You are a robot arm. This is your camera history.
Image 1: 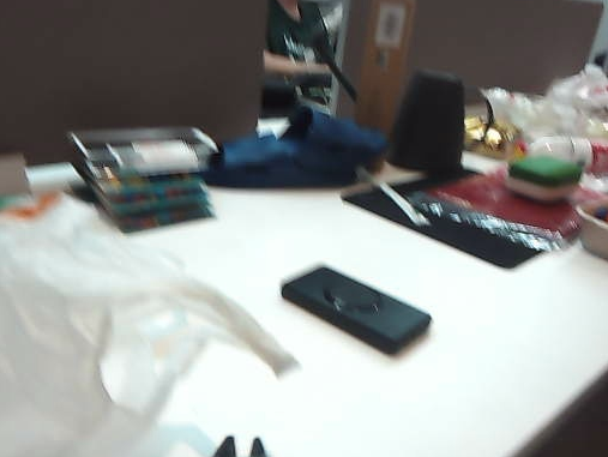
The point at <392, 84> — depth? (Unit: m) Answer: About 0.928 m.
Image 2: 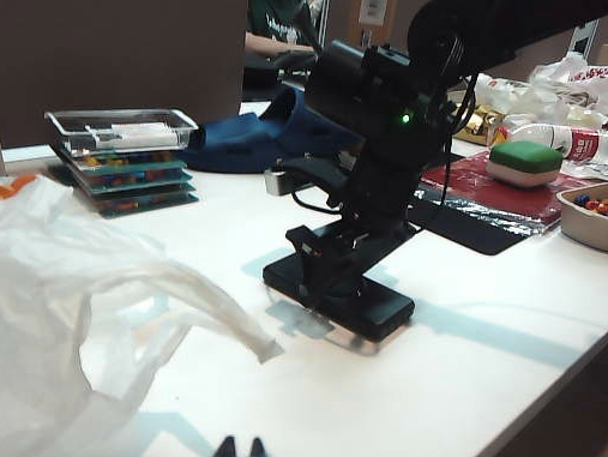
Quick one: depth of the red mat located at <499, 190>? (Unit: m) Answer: Estimated at 0.873 m.
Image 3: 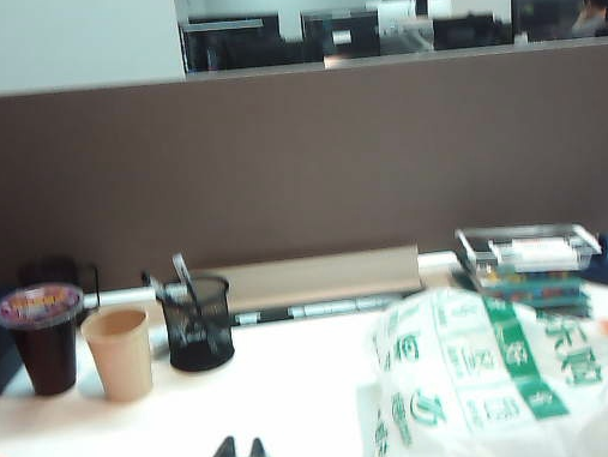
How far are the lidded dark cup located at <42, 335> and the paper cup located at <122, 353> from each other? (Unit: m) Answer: About 0.092 m, straight-line.
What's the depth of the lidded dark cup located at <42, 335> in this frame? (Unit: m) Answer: 0.594 m, roughly.
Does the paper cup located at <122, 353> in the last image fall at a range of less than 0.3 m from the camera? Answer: No
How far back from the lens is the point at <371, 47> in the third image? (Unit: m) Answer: 4.277 m, roughly.
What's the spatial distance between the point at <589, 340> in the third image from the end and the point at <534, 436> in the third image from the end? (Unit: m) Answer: It comes to 0.175 m.
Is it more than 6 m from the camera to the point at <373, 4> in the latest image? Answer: No
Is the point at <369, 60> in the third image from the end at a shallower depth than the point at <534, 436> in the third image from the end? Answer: No
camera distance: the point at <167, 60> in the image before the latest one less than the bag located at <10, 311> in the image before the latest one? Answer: No
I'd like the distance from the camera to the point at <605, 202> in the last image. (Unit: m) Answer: About 0.918 m.
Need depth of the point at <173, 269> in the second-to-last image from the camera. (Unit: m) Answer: 0.259 m from the camera.
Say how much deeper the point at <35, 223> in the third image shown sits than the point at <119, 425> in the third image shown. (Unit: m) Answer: Just about 0.218 m.
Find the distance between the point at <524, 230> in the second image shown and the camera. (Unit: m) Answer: About 0.740 m.
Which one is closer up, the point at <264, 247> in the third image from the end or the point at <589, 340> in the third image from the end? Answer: The nearer one is the point at <589, 340> in the third image from the end.
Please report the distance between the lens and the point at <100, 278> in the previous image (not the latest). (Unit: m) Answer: About 0.244 m.
